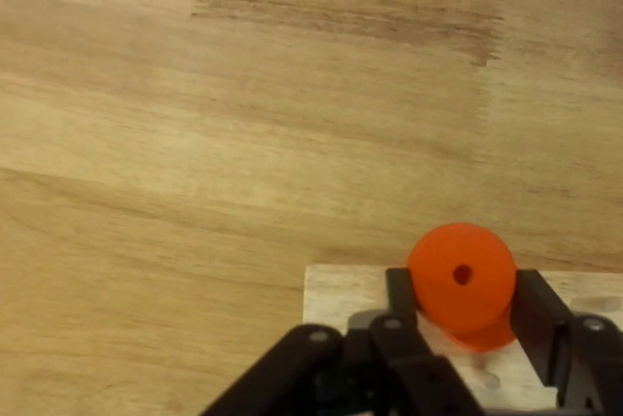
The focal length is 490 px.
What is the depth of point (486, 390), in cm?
19.2
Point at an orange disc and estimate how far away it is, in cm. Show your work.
Pixel: (461, 267)
Opposite edges: (449, 225), (486, 350)
Size in pixels = sqrt((486 - 449)**2 + (350 - 225)**2) = 130 px
Physical size ~ 4.7 cm
Depth = focal length * physical size / size in pixels = 490 * 4.7 / 130 = 17.7 cm
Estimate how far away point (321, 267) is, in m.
0.201
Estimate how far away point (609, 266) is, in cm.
20.9
